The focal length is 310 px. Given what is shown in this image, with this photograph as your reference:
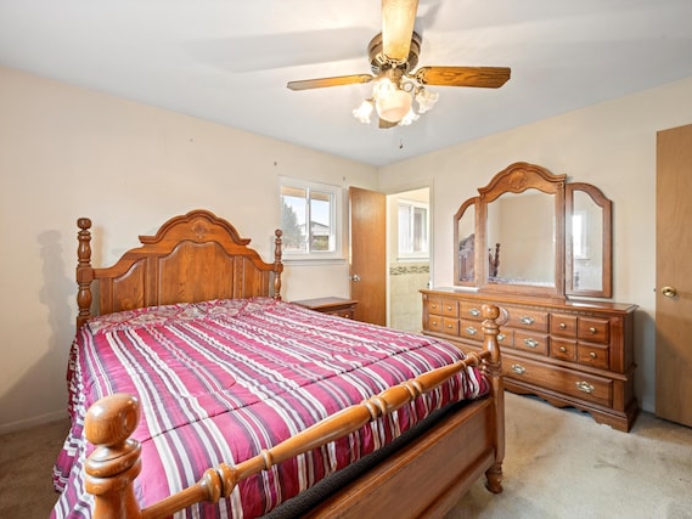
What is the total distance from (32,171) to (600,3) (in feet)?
12.0

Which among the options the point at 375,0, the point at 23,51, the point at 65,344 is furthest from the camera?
the point at 65,344

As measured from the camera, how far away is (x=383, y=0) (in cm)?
124

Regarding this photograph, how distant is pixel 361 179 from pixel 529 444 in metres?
3.39

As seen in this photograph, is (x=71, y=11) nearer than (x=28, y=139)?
Yes

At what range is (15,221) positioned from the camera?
2.11m

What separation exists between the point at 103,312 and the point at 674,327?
4197 millimetres

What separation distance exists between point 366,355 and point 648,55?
8.68 feet

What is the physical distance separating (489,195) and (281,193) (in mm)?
2251

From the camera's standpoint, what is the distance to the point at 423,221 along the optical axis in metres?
5.47

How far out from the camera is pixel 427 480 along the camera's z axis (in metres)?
1.27

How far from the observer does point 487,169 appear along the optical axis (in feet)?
11.3

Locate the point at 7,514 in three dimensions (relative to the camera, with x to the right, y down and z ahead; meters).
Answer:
(-1.62, 1.22, 1.43)

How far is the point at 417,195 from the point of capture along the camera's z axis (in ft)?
17.3

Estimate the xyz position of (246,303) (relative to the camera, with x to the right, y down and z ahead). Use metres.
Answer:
(-0.91, 0.39, 2.80)

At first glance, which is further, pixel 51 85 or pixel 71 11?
pixel 51 85

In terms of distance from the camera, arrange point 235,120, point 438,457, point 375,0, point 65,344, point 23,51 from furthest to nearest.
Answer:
point 235,120 → point 65,344 → point 23,51 → point 375,0 → point 438,457

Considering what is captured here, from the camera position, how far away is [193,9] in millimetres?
1631

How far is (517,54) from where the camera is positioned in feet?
6.77

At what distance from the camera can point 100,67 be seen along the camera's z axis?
2106 mm

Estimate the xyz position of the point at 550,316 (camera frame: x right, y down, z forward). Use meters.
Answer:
(1.66, 0.47, 2.66)

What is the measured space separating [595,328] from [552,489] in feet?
4.12

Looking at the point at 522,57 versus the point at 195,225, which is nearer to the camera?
the point at 522,57
